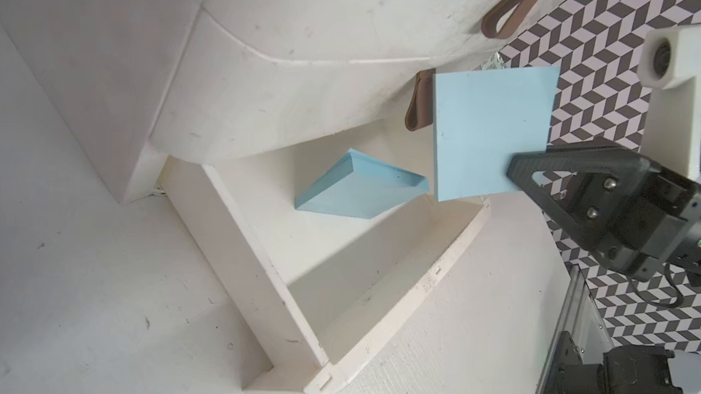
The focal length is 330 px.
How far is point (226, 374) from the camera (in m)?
0.208
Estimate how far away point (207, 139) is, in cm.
14.1
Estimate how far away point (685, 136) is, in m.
0.207
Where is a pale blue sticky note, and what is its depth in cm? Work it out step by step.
Pixel: (491, 105)
Opposite edges: (435, 135), (548, 131)
Apparent size = √((548 - 435)² + (135 - 131)²) = 113 px
Real size ≈ 7.8 cm
Distance from the camera = focal length · real size / apparent size = 330 · 7.8 / 113 = 22.8 cm
